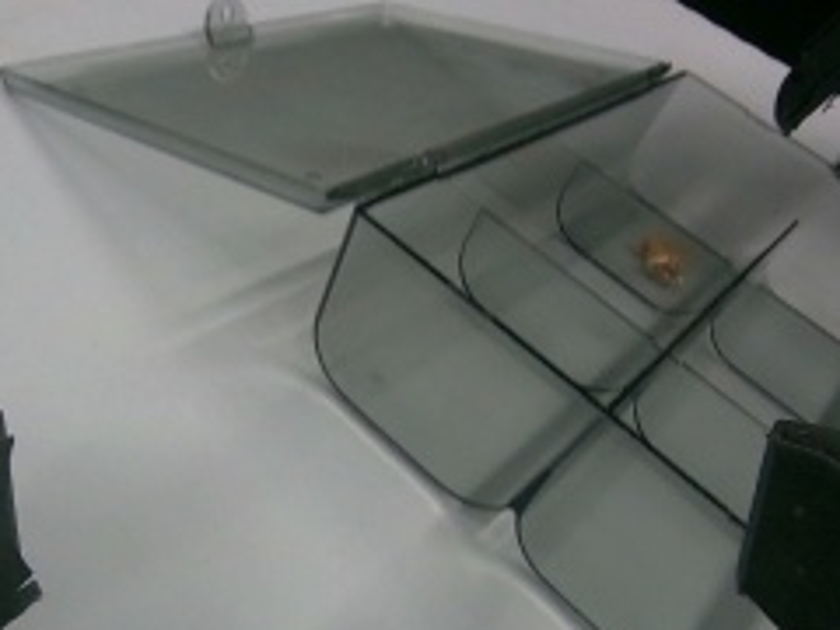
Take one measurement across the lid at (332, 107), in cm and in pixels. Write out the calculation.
Physical size ~ 15.6 cm
Opposite edges: (32, 101), (585, 113)
Apparent size = sqrt((585 - 32)**2 + (113 - 101)**2) = 553 px
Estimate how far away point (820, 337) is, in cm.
25.8
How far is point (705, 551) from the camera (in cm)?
13.0
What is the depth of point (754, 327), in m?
0.249
